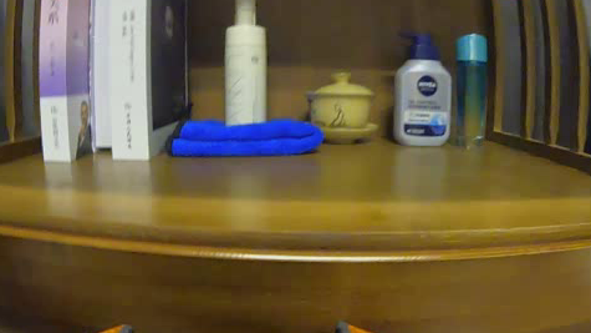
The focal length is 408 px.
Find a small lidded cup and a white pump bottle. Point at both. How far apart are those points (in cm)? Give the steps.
Small lidded cup: pixel (341, 105), depth ≈ 40.5 cm
White pump bottle: pixel (244, 56), depth ≈ 39.5 cm
Difference across the image ≈ 11.4 cm
Depth difference = 40.5 − 39.5 = 1.0 cm
Distance = √(difference across the image² + depth difference²) = √(11.4² + 1.0²) = 11.4 cm
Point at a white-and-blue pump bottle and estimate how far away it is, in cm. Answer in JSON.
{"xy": [423, 94], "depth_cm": 39.2}
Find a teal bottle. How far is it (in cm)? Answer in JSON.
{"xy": [470, 82], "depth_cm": 38.5}
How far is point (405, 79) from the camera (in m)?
0.396
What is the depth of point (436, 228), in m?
0.171
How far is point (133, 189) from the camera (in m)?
0.243
